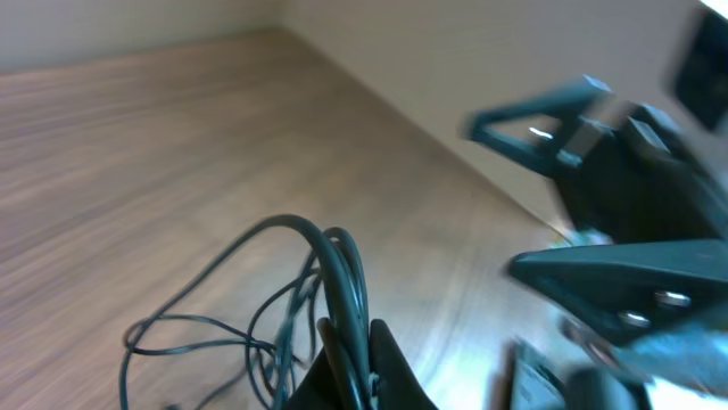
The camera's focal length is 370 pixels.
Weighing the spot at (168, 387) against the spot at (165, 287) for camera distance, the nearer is the spot at (168, 387).
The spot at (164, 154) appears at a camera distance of 48 cm.
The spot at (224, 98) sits 61 cm from the camera.
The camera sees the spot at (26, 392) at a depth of 27 cm.
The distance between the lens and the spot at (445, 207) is 70 cm.
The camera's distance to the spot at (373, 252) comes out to 54 cm.
